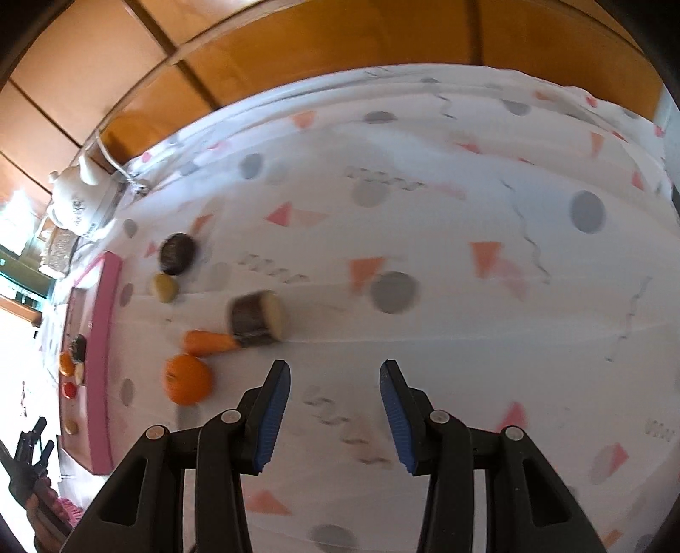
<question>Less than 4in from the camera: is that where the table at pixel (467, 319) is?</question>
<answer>No.</answer>
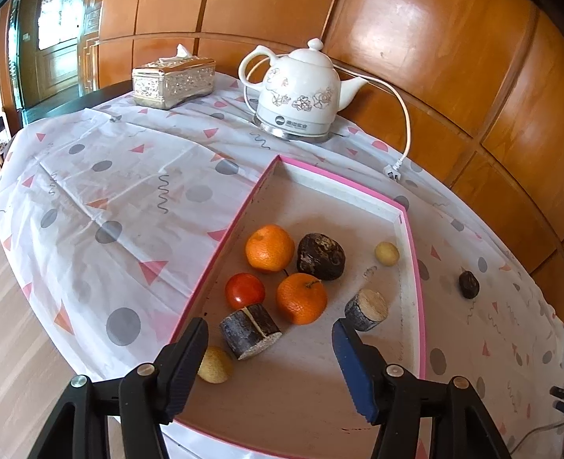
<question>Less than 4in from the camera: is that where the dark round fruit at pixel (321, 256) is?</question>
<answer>No.</answer>
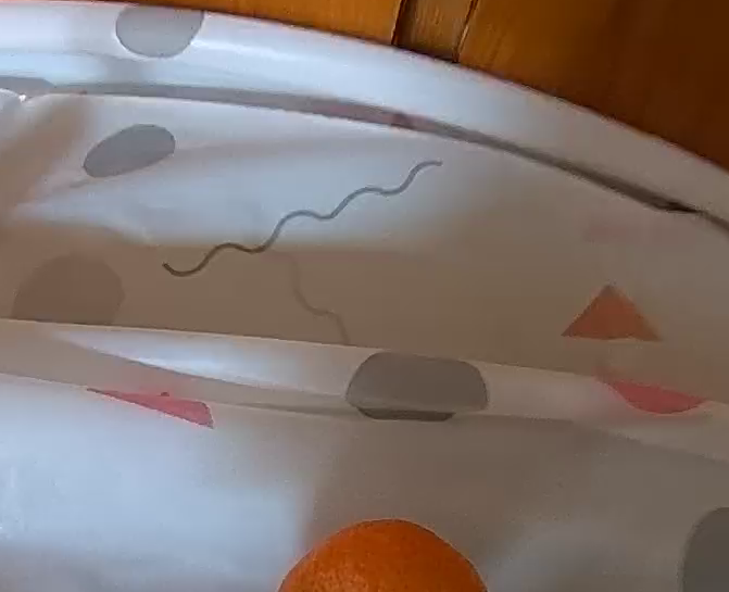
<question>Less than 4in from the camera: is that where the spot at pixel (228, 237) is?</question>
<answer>No.</answer>
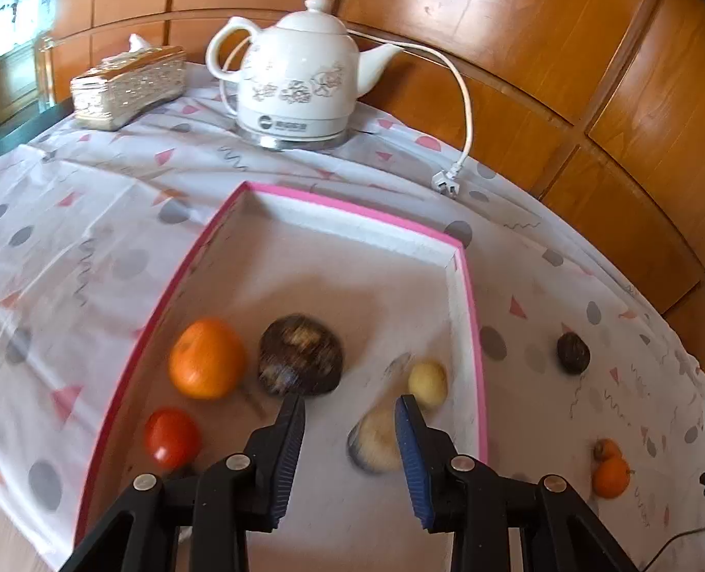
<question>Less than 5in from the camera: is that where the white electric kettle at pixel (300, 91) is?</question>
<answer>No.</answer>
